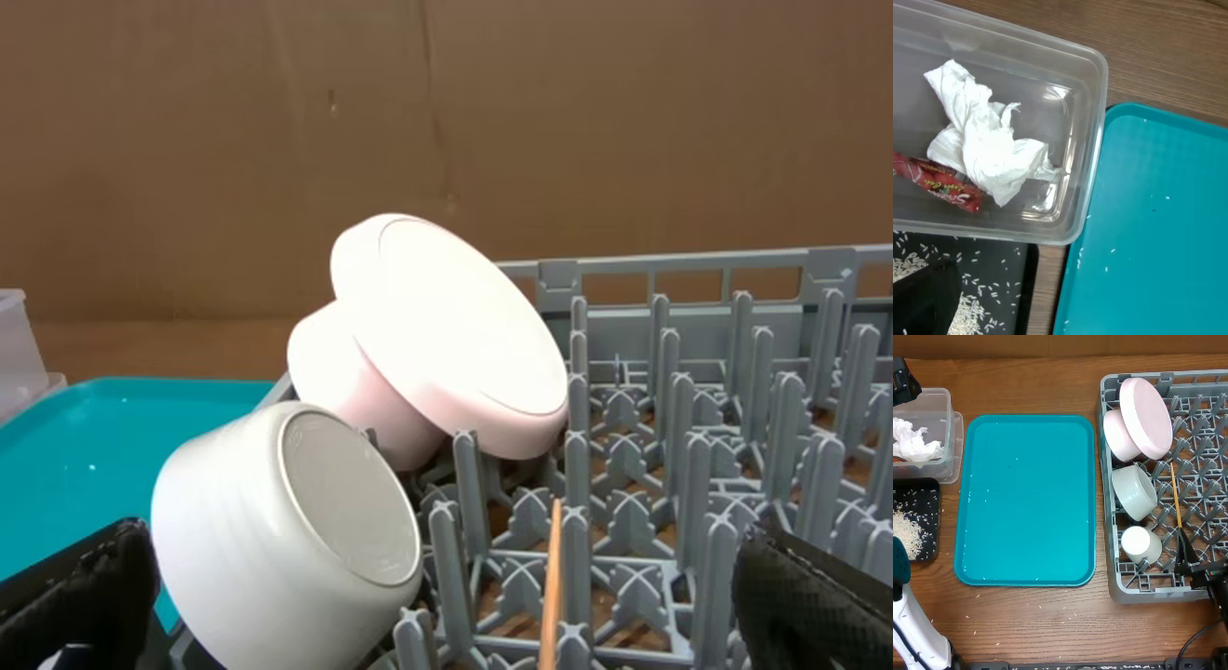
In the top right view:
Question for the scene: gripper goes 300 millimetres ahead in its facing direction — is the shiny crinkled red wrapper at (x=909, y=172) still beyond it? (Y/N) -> N
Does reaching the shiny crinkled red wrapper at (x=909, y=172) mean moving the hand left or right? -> left
